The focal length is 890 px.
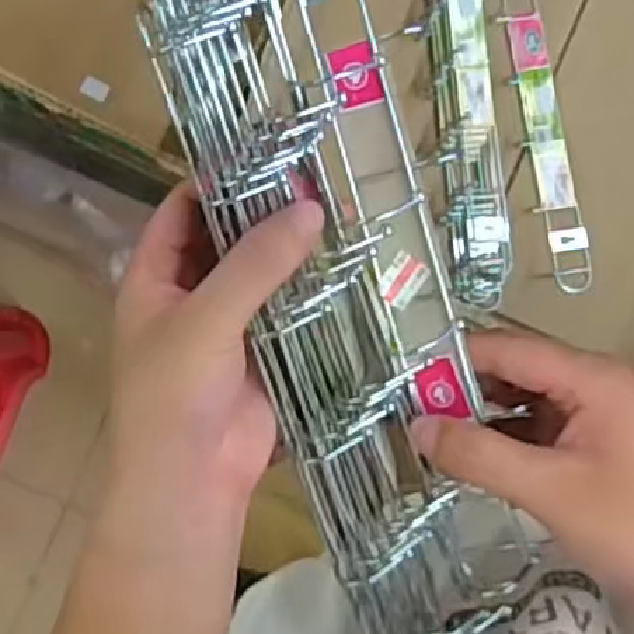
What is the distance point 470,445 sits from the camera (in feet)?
1.212

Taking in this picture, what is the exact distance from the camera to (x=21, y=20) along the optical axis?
76.8cm

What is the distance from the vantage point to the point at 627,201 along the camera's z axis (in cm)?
77.2

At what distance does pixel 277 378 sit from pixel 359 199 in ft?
0.278

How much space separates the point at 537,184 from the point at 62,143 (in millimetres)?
419

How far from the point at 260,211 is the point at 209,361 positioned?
63 mm

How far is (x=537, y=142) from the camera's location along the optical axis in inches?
30.30

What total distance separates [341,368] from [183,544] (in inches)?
3.72

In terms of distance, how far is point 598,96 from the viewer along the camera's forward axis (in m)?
0.771

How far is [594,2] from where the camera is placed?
0.776m

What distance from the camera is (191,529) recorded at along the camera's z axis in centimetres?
35.3

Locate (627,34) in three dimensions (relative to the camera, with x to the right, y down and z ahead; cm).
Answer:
(27.3, -25.1, 77.2)

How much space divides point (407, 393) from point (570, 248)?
0.416 m

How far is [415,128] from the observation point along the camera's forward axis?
765mm

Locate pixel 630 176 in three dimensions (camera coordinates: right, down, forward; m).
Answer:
(0.269, -0.124, 0.772)

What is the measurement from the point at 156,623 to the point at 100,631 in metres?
0.023

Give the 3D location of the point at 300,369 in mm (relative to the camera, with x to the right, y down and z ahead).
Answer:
(-7, 20, 379)

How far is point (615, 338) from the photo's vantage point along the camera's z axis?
0.769 m
